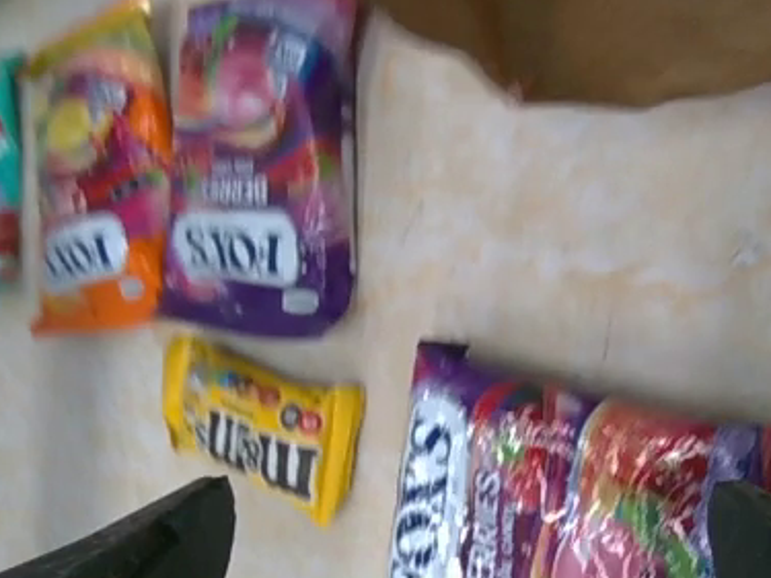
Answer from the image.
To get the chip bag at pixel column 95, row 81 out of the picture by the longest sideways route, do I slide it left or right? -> Right.
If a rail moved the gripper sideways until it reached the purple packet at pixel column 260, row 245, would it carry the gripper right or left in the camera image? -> Left.
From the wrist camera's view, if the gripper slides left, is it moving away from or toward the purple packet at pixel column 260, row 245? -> Toward.
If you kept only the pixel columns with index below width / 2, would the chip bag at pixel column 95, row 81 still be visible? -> Yes.
